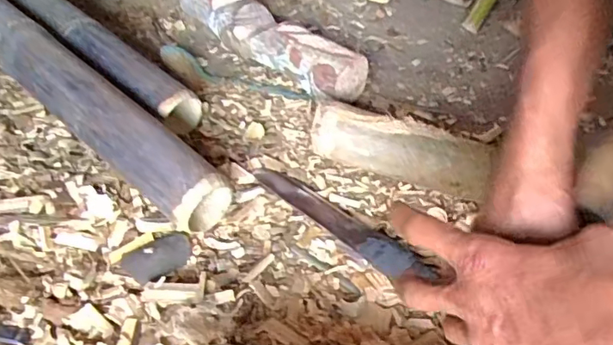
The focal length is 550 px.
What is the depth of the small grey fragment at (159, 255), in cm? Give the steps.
Opposite edges: (124, 273), (190, 240)
Actual size ≈ 7.3 cm
Apparent size = √((190 − 124)² + (273 − 240)²) = 74 px
Distance from the camera = focal length × actual size / apparent size = 550 × 7.3 / 74 = 54.3 cm
